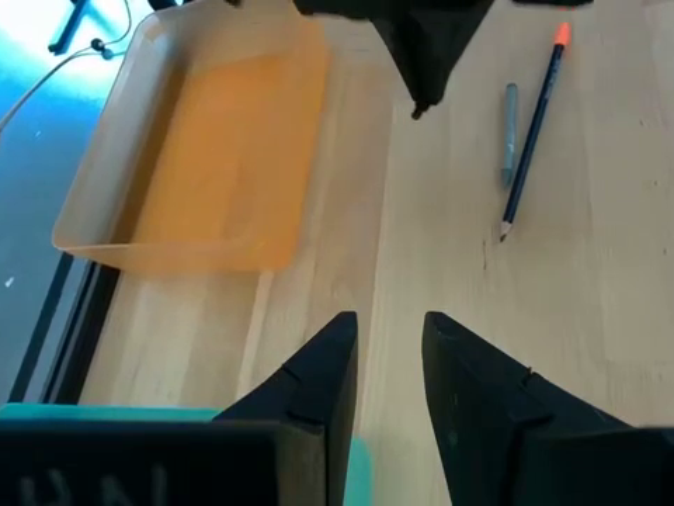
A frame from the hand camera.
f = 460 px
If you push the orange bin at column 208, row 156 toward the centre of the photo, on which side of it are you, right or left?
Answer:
Left.
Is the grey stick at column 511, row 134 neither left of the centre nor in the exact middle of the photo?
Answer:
Yes.
